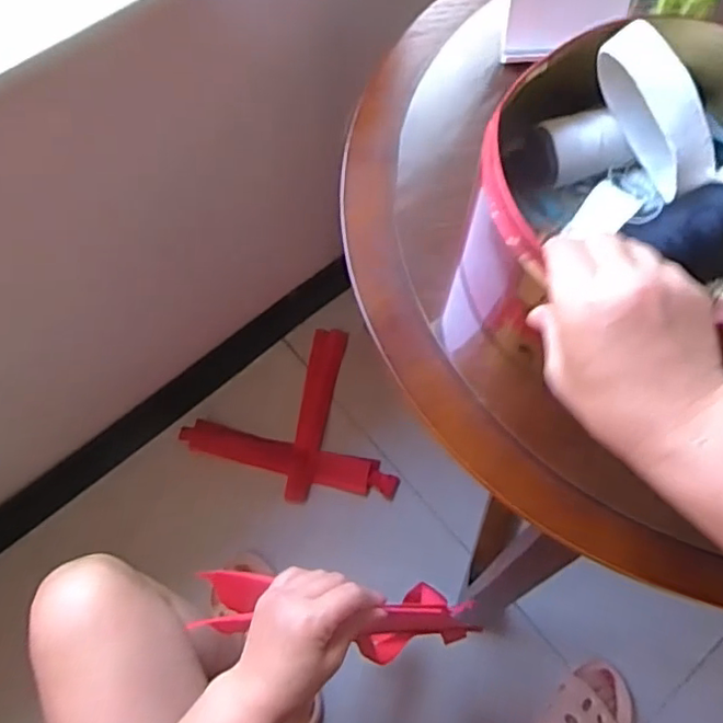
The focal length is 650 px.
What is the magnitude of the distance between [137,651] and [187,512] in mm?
440

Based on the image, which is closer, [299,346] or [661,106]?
[661,106]

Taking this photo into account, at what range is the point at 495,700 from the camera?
3.030 feet

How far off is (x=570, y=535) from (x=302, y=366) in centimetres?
70.4

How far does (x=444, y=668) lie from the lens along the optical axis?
916mm

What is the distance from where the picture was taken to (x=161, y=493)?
979 mm

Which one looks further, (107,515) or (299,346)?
(299,346)

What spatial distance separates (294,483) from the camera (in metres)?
0.996

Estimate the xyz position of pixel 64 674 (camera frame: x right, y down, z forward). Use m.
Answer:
(-0.238, 0.250, 0.524)

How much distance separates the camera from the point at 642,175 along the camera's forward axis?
0.427m

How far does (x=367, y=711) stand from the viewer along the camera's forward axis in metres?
0.890

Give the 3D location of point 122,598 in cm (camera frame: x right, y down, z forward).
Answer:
(-19.9, 19.7, 54.4)

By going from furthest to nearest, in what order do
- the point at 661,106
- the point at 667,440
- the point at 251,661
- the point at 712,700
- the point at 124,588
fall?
1. the point at 712,700
2. the point at 124,588
3. the point at 251,661
4. the point at 661,106
5. the point at 667,440

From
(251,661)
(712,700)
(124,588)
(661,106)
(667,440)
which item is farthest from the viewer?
(712,700)

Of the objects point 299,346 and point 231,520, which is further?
point 299,346

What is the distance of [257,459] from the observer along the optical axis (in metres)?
1.012

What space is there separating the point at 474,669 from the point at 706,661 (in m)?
0.317

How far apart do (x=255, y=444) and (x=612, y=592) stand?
0.571 meters

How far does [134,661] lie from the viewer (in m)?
0.539

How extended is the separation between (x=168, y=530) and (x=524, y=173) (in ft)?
2.469

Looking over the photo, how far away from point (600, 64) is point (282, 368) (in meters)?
0.747

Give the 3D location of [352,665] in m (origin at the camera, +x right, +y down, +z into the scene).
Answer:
(-0.013, 0.415, 0.894)

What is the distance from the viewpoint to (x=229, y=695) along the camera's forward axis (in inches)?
17.09
